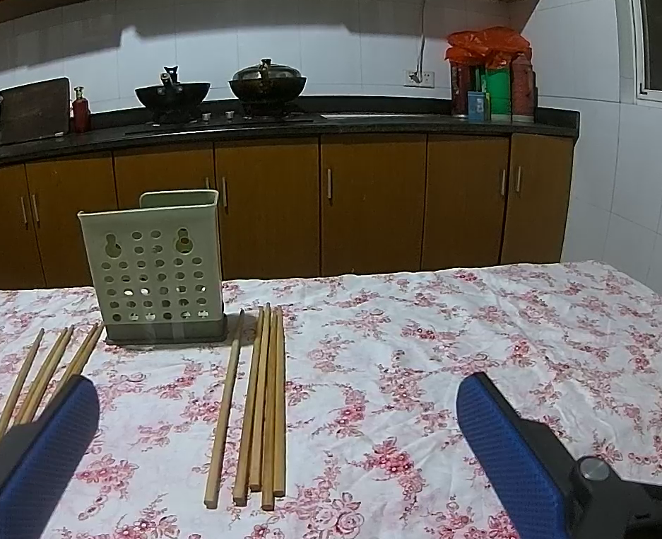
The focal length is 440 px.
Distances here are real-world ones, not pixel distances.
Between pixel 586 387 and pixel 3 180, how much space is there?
1.861 meters

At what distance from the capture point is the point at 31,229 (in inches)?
55.89

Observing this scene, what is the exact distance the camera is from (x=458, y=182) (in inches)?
65.74

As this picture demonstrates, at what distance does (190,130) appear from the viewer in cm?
144.7

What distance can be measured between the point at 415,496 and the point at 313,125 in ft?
4.654

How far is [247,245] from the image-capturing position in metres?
1.616

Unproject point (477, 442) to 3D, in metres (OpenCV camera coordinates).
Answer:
(0.041, 0.047, 0.108)

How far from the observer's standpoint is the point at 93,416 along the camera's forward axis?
103 mm

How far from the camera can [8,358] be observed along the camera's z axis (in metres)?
0.359

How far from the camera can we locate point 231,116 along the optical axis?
62.61 inches

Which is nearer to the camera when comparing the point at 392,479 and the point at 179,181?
the point at 392,479

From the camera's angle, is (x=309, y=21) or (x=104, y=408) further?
(x=309, y=21)

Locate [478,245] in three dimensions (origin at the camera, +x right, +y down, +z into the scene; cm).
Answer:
(63.6, -10.1, 178.9)

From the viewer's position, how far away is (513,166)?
168.2 cm

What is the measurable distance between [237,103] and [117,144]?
69.1cm

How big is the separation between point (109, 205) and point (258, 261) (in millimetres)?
616

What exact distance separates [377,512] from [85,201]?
1576mm

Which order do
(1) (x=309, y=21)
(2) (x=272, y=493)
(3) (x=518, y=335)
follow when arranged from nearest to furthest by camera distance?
(2) (x=272, y=493) → (3) (x=518, y=335) → (1) (x=309, y=21)

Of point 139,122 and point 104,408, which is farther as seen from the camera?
point 139,122

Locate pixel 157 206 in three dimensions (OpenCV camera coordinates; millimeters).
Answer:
(-177, -65, 419)

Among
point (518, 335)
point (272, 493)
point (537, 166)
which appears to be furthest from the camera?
point (537, 166)

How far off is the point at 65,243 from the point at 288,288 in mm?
1353

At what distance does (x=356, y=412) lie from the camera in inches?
13.20
